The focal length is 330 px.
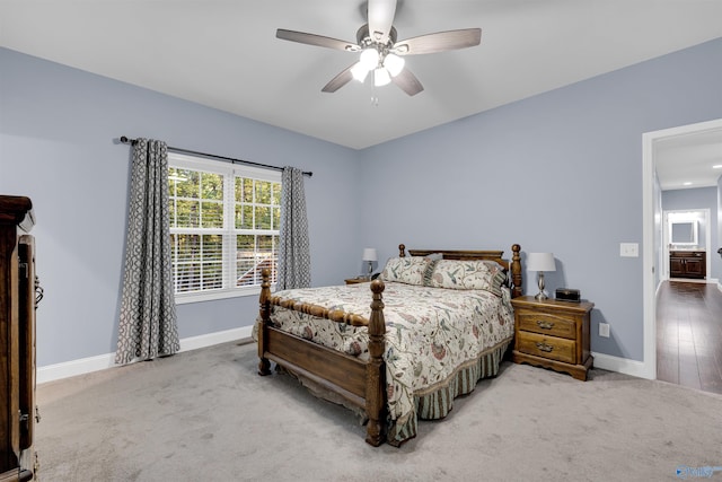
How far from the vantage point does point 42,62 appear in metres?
2.88

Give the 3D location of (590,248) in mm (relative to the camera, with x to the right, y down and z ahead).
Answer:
(2219, 76, 3229)

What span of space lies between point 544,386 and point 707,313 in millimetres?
4638

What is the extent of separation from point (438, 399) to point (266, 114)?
359 centimetres

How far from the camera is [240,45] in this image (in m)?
2.69

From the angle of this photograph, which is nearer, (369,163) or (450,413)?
(450,413)

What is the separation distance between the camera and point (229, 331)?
4.02m

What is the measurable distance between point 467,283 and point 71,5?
3817mm

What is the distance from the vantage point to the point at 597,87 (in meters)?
3.17

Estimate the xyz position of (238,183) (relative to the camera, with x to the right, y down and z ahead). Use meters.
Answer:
(-1.53, -0.72, 4.18)

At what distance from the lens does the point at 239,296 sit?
13.6 ft

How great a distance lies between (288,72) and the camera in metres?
3.09

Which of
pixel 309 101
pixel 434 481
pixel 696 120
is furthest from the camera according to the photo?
pixel 309 101

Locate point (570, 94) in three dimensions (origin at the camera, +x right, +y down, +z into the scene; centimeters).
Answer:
(209, -147, 334)

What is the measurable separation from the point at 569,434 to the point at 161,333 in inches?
141

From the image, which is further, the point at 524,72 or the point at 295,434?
the point at 524,72

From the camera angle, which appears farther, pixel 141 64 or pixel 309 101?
pixel 309 101

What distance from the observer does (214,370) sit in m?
3.10

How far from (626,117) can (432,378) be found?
9.57 ft

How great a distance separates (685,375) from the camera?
9.56 feet

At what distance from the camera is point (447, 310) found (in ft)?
8.27

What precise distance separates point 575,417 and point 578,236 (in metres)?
1.76

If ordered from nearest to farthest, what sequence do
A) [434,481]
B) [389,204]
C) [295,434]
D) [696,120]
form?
[434,481] < [295,434] < [696,120] < [389,204]
